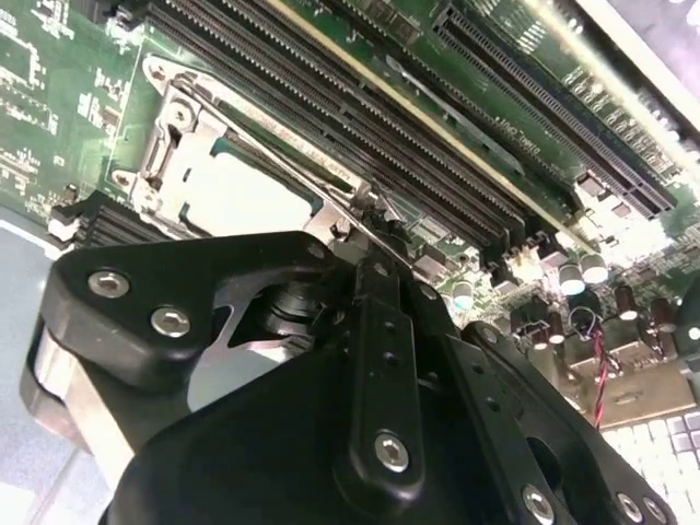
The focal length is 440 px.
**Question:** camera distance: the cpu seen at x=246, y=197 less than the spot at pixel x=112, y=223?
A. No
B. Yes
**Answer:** B

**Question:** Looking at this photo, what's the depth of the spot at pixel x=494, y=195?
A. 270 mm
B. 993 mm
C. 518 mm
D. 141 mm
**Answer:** D

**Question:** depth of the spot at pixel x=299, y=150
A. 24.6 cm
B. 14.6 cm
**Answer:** B

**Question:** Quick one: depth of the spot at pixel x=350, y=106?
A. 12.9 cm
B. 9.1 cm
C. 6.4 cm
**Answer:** A

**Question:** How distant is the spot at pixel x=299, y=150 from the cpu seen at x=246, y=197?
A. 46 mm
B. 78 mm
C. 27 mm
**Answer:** C

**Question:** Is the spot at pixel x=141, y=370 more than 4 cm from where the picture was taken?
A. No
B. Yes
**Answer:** B

